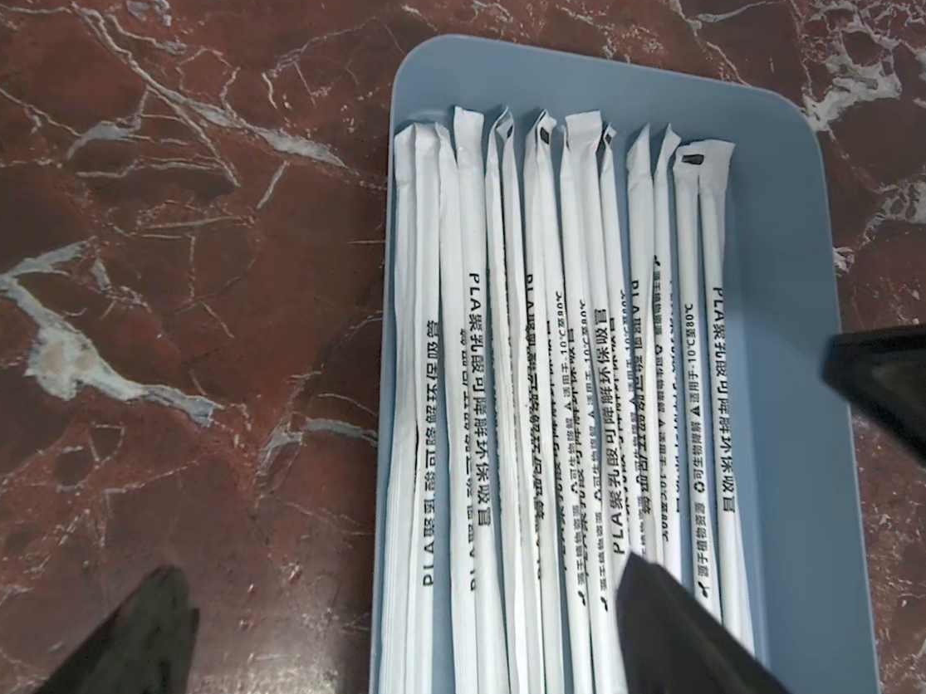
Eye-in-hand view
<question>what's the side-to-side gap from the fingers to the grey-blue storage box at [487, 75]
A. right 3.2 centimeters B. left 3.2 centimeters</question>
<answer>A</answer>
<question>What is the vertical displacement of the grey-blue storage box at [487, 75] from the gripper axis in the end effector's frame?
A. up 5.2 centimeters B. down 5.2 centimeters</question>
<answer>A</answer>
<question>How deep is the grey-blue storage box at [487, 75] relative to the fingertips, in the gripper's pointing direction?
A. 5.3 centimeters B. 2.9 centimeters C. 9.4 centimeters D. 16.9 centimeters</question>
<answer>D</answer>
